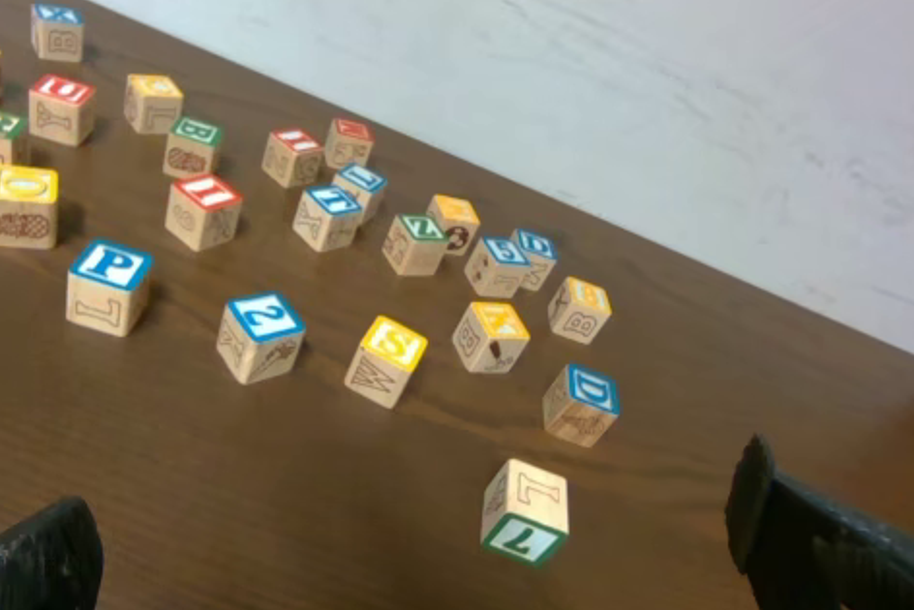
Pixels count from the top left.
object length the yellow-faced cube near (392, 345): 42 mm
breadth of the yellow-faced cube near (392, 345): 30 mm
farther item, the yellow-faced cube near (392, 345) vs the pale-sided cube near (525, 523): the yellow-faced cube
